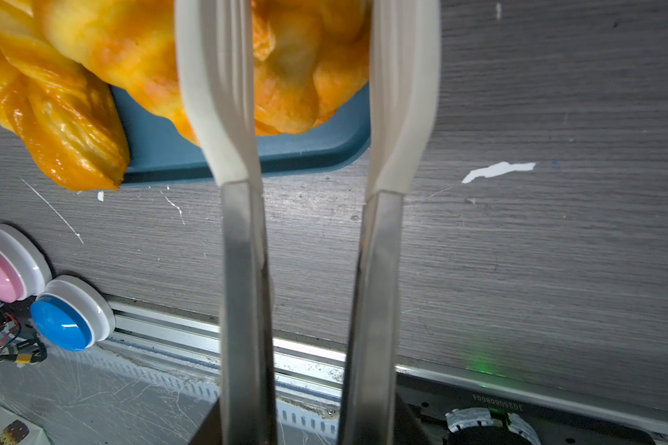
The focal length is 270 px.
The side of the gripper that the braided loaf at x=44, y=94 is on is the left.
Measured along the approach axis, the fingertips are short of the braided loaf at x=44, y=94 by 11 centimetres.
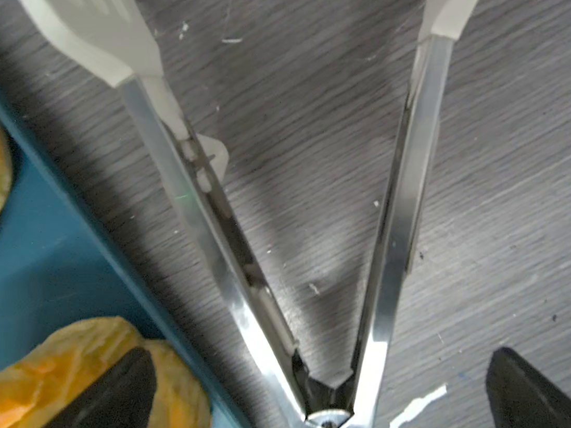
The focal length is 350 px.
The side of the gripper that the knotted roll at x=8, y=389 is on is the left.
